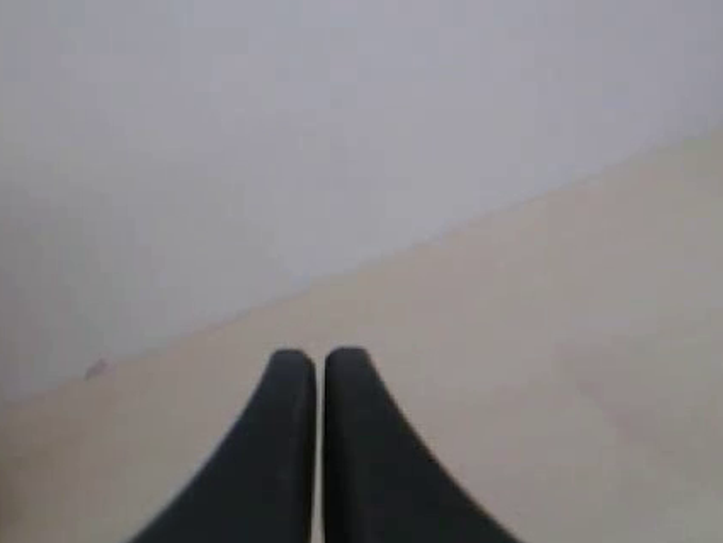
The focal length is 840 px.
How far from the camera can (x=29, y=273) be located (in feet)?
2.186

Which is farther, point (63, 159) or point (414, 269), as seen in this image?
point (414, 269)

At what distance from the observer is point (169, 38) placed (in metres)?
0.597

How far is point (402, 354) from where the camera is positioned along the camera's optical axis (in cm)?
58.4

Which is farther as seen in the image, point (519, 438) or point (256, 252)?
point (256, 252)

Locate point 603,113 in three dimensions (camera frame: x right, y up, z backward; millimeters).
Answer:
(195, 128, -678)

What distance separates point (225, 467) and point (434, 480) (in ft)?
0.068

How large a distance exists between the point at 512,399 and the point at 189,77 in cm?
32.6

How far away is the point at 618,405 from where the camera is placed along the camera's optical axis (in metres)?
0.464

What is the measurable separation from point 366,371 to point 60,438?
60.9 centimetres

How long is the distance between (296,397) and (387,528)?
2.7 cm

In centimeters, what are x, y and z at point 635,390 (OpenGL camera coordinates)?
(14.7, -6.3, -46.9)

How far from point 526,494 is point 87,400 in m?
0.407

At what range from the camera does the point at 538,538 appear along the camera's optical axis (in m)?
0.405

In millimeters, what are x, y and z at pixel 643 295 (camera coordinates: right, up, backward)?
(178, -14, -543)

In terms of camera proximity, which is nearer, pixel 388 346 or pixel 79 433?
pixel 388 346

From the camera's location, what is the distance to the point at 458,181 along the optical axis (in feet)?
2.255

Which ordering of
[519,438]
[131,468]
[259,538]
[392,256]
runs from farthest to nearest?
[392,256]
[131,468]
[519,438]
[259,538]

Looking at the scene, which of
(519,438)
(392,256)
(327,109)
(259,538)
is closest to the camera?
(259,538)

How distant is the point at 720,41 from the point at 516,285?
0.860 feet

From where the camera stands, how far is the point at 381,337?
615 millimetres

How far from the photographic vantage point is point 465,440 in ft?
1.588

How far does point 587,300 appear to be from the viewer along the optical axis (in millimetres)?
563
